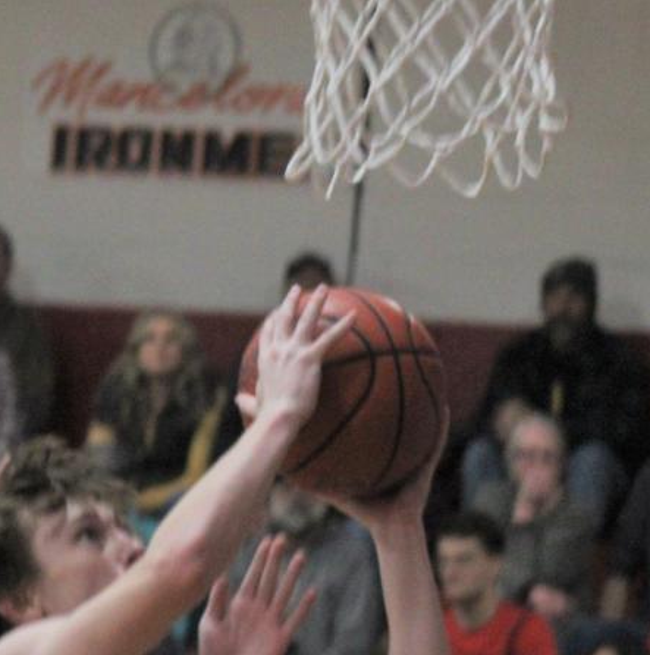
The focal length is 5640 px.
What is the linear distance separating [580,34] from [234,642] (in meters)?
15.0

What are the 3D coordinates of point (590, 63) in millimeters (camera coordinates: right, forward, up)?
(1054, 22406, 1045)

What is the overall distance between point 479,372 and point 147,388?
277 cm

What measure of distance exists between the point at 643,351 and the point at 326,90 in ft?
39.0

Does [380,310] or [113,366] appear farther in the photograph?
[113,366]

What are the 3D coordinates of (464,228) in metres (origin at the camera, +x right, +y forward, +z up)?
(0.56, 22.65, 0.40)

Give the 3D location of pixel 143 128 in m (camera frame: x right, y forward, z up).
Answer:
(-0.77, 23.74, 0.84)

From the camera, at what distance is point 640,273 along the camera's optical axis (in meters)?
22.2

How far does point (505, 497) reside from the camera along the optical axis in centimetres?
1881

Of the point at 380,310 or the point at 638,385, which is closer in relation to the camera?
the point at 380,310

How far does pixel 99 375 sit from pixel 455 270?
65.7 inches

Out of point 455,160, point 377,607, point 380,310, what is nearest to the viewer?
point 380,310

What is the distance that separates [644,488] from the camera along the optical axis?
1894 cm

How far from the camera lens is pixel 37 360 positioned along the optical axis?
22.5 metres

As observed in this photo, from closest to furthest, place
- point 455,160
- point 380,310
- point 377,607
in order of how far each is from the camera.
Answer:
1. point 380,310
2. point 377,607
3. point 455,160

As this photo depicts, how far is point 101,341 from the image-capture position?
23.4 metres

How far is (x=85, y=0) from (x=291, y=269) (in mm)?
2609

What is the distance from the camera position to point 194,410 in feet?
64.9

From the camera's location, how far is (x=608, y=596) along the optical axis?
18794mm

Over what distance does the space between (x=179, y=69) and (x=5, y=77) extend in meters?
0.81

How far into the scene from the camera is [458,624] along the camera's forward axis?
17198mm

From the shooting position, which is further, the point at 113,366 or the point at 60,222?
the point at 60,222

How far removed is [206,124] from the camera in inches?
929
